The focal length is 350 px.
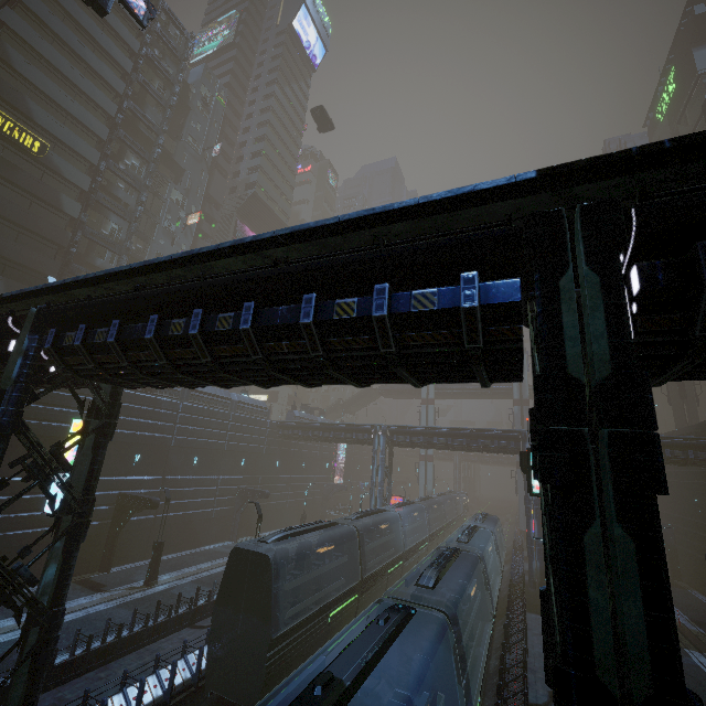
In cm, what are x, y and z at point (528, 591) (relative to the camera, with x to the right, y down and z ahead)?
(1336, 1814, 2681)

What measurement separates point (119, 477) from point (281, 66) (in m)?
67.9

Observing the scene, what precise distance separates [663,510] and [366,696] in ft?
150

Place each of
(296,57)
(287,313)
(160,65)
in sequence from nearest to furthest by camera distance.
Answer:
(287,313)
(160,65)
(296,57)

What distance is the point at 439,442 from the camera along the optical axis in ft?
110

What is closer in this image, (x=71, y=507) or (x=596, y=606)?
(x=596, y=606)

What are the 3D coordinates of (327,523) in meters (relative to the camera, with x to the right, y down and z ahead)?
(-1.36, 8.96, 18.56)

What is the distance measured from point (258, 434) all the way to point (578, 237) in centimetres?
3776

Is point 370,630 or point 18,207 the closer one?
point 370,630

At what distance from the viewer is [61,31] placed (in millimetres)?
31469

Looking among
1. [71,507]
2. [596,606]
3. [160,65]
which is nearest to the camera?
[596,606]

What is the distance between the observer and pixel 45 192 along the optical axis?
29.9 metres

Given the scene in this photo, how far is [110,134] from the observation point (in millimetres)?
35875

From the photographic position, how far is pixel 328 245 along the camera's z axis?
20.7 ft

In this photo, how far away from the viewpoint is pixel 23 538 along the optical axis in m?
20.0

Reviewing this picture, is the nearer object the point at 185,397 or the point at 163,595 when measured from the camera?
the point at 163,595

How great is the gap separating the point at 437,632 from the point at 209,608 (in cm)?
1470

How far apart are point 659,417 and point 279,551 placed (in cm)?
9428

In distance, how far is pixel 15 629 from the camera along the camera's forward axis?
51.9ft

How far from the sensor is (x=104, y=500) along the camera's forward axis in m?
24.0

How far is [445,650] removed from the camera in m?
9.16

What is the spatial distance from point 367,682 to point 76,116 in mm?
45765

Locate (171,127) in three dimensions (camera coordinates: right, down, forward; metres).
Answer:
(-24.95, -31.01, 48.53)
